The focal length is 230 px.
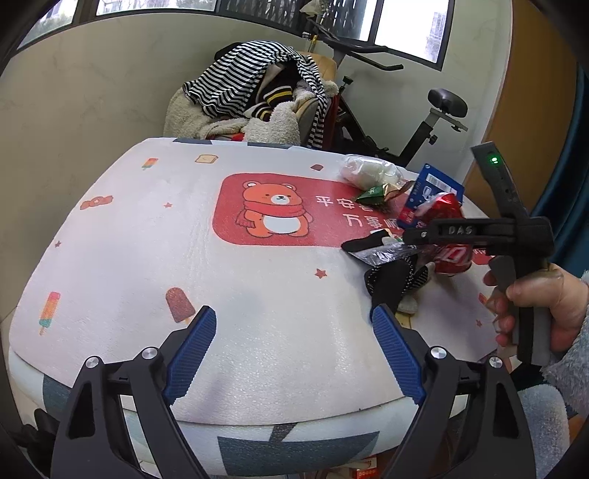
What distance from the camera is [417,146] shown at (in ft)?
2.924

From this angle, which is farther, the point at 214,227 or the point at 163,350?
the point at 214,227

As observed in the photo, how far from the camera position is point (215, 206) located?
0.287 metres

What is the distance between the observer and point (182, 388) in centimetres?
6.6

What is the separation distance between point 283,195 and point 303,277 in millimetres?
155

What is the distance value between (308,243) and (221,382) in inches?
7.00

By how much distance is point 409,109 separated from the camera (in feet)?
3.310

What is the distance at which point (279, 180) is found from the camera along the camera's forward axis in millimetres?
368

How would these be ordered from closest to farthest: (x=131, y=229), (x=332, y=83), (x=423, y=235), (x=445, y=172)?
(x=423, y=235) → (x=131, y=229) → (x=332, y=83) → (x=445, y=172)

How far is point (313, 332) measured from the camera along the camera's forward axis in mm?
181

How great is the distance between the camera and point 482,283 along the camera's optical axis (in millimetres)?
262

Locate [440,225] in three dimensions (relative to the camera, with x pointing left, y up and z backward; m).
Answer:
(-0.132, 0.017, -0.172)

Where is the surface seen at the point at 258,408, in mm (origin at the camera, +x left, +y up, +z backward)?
(24, -115, -128)

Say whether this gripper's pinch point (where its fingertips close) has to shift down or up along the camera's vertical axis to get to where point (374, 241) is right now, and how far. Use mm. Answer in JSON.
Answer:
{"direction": "up", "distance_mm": 38}

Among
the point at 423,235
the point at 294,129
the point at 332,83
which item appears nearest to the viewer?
the point at 423,235

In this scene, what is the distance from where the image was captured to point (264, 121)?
66.7cm

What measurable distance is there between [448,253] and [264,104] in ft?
2.363

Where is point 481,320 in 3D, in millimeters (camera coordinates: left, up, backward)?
(-248, -100, -209)

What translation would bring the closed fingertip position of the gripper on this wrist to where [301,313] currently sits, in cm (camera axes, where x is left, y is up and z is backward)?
(-0.8, -2.6, -6.3)

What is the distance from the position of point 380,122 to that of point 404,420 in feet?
4.663

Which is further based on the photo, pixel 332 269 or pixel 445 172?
pixel 445 172

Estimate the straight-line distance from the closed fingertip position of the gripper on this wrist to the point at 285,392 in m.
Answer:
0.074

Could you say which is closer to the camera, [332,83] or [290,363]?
[290,363]

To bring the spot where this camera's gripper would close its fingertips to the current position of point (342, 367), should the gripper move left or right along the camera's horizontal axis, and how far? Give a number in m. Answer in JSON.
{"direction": "right", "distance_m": 0.040}

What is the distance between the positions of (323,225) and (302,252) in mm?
63

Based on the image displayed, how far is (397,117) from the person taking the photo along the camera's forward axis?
3.536 ft

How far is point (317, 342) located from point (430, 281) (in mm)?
176
